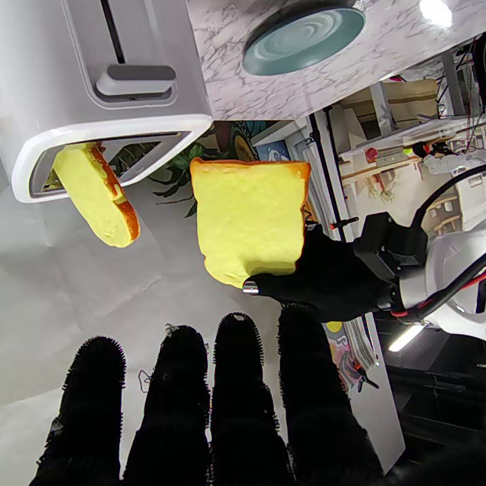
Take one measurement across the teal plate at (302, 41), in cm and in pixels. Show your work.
Physical size ~ 18.0 cm
Edges: (243, 62), (364, 21)
Apparent size = sqrt((364 - 243)**2 + (62 - 21)**2) = 128 px
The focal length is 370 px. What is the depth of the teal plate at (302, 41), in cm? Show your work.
Distance from the camera = focal length * physical size / apparent size = 370 * 18.0 / 128 = 52.0 cm
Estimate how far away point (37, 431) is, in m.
0.746
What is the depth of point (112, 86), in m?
0.206
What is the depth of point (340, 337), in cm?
138.8
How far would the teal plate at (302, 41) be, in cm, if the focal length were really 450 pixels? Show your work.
Distance from the camera = focal length * physical size / apparent size = 450 * 18.0 / 128 = 63.3 cm
